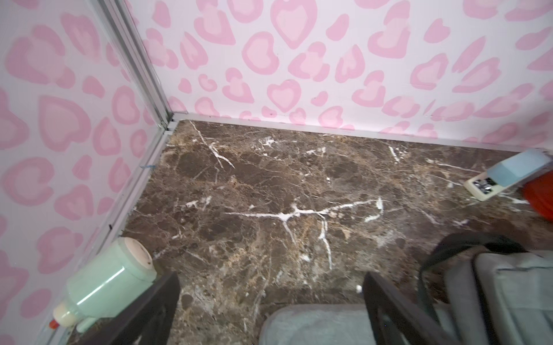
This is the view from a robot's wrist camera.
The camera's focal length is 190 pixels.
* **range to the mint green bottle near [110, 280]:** 196 mm
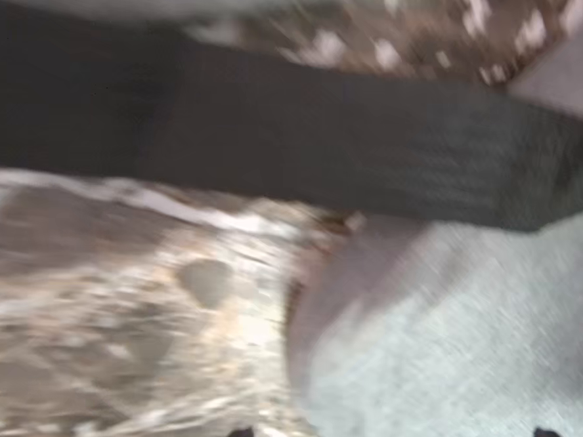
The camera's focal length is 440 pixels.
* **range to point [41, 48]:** 107 mm
